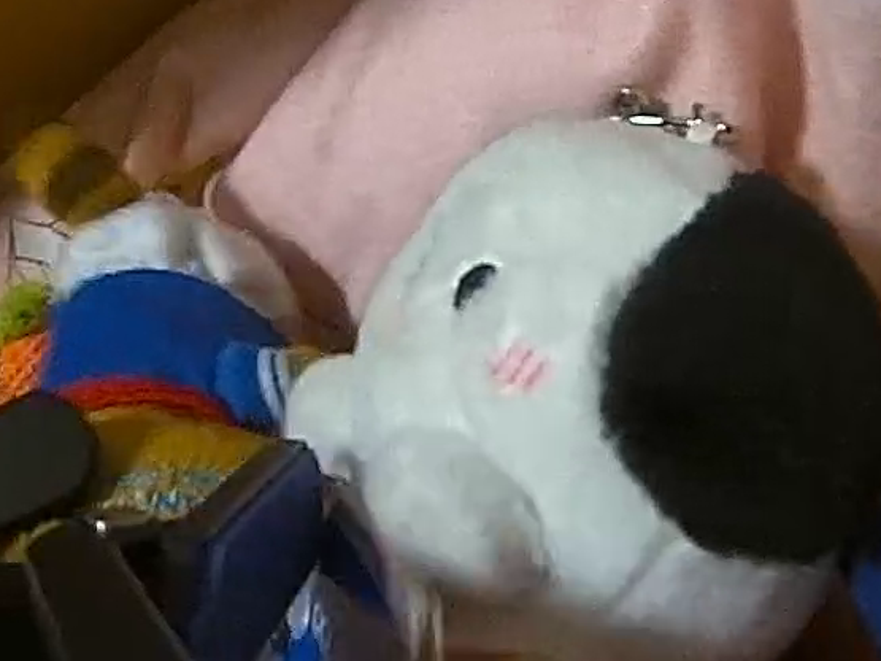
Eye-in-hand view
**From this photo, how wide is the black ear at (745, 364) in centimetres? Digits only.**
3.4

